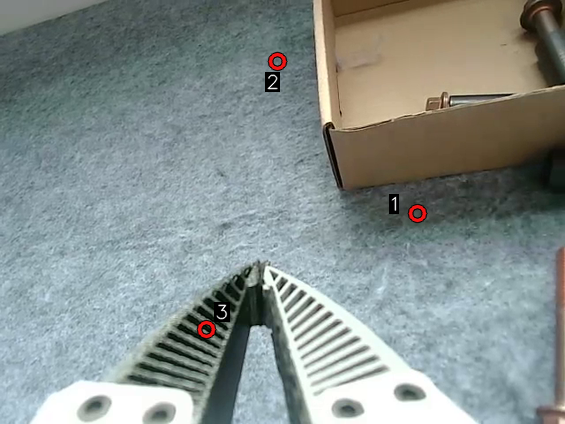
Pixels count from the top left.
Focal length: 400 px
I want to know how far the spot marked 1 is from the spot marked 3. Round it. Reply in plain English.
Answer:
Around 13 cm, point to point.
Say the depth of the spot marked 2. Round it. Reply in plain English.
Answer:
The camera is 28 cm from the spot marked 2.
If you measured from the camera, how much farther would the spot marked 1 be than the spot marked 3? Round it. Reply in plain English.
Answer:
Looks like 9 cm.
